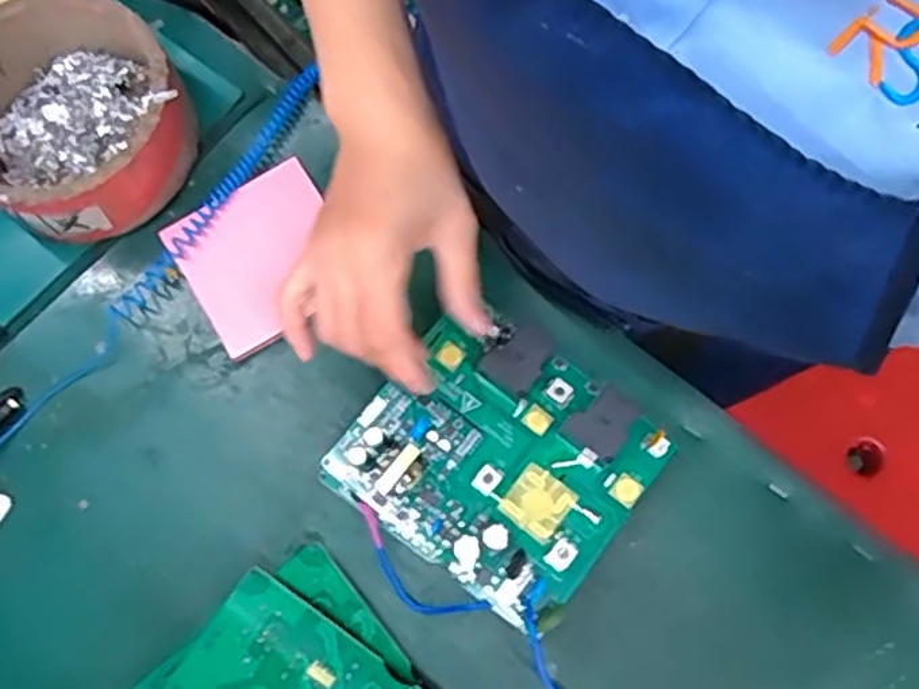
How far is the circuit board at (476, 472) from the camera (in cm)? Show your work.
Opposite edges: (383, 386), (603, 553)
Physical span ≈ 13.2 cm
Span in the image = √((603 − 383)² + (553 − 386)²) = 276 px
Focal length ≈ 800 px
Distance from the camera = focal length × physical span / span in the image = 800 × 13.2 / 276 = 38.3 cm
